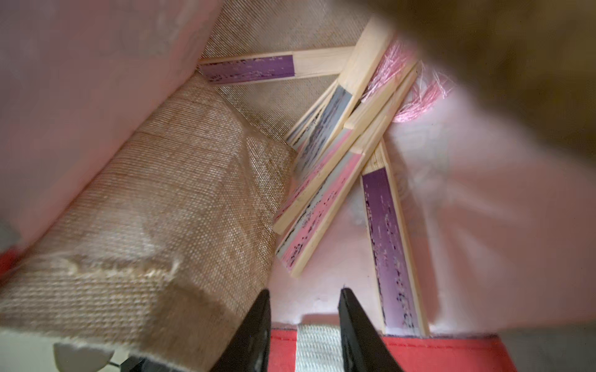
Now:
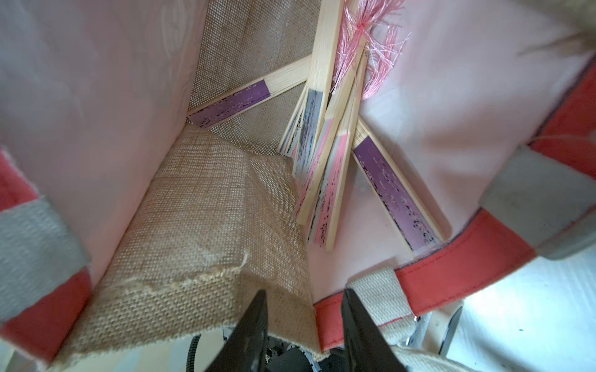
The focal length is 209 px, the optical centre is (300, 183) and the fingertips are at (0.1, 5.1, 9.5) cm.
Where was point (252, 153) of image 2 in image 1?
[257, 130]
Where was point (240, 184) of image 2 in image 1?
[223, 165]
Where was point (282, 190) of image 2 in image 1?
[272, 183]
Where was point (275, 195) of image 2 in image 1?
[262, 186]
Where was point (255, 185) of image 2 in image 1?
[241, 170]
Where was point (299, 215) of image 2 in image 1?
[278, 221]
